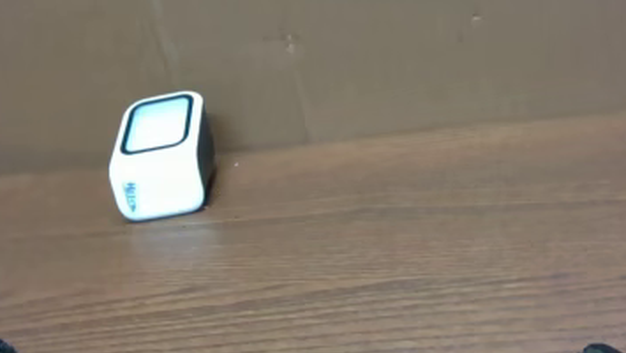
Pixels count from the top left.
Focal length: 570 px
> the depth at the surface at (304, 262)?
Approx. 17.7 in.
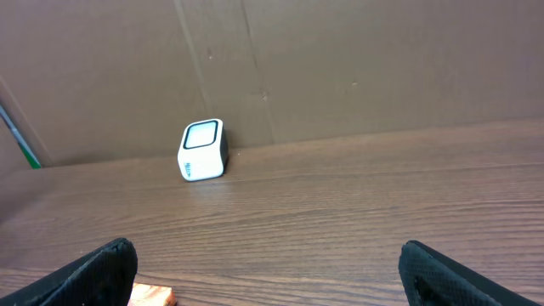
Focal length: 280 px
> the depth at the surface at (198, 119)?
Approx. 26.9 in.
